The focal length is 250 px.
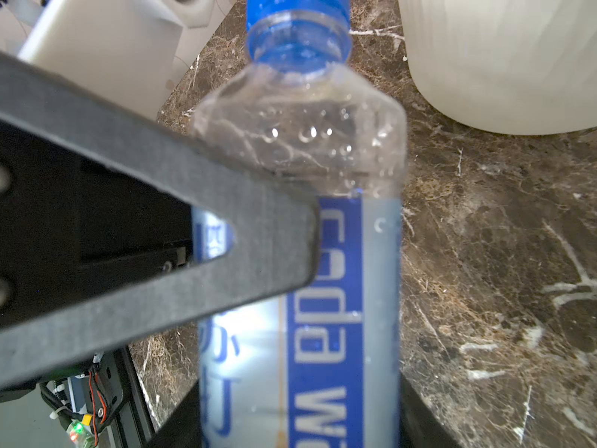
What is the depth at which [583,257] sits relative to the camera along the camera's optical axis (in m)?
0.17

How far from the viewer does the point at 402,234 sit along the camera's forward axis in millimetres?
225

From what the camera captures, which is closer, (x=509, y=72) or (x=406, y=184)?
(x=509, y=72)

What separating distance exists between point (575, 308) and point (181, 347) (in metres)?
0.36

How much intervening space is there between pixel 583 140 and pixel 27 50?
314mm

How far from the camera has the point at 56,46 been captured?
7.6 centimetres

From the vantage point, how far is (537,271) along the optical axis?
0.585ft

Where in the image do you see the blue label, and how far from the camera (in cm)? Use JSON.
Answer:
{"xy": [325, 295], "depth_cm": 5.2}

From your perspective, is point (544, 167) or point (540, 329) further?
point (544, 167)

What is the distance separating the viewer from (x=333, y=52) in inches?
2.64

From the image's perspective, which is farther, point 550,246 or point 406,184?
point 406,184

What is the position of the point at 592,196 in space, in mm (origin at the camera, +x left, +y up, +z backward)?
(-209, 18, -175)

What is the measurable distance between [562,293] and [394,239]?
0.660 ft

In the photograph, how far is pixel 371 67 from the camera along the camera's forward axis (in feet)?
0.94

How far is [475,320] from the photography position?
187 millimetres

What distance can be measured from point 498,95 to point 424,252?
0.12 metres

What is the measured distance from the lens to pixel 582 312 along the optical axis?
163mm

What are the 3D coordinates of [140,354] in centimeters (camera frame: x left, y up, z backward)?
(20.8, -16.1, -33.4)
